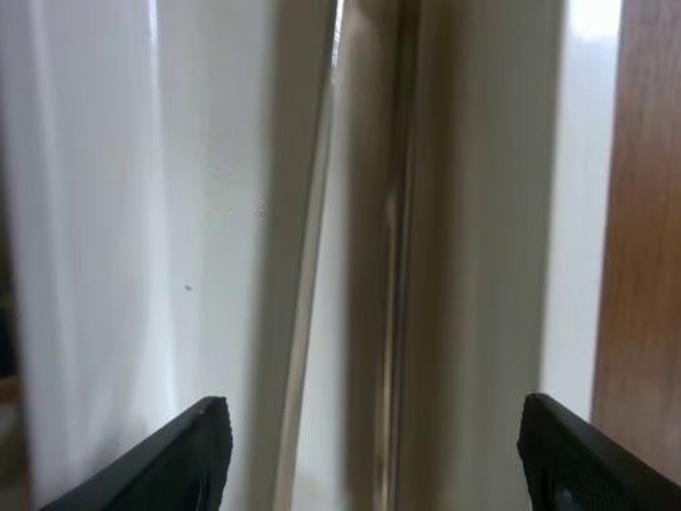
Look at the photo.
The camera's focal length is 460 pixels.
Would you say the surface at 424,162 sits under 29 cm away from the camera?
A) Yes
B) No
A
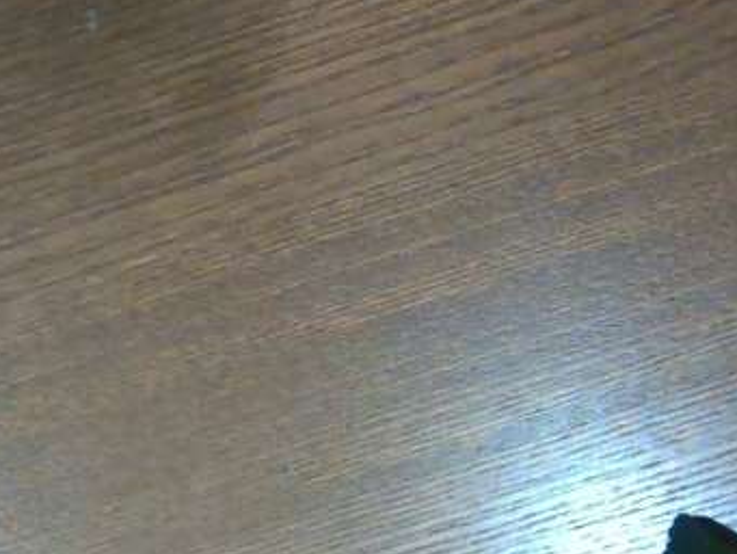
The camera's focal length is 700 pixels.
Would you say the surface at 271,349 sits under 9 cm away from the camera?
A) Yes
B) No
B
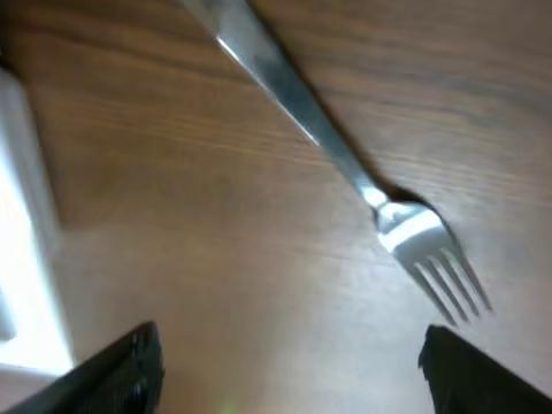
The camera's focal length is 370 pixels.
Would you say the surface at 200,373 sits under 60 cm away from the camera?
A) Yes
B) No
A
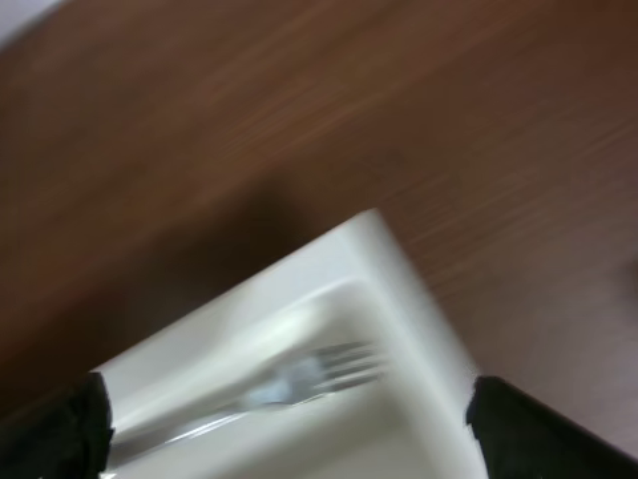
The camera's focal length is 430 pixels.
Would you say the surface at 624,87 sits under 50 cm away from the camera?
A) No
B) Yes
B
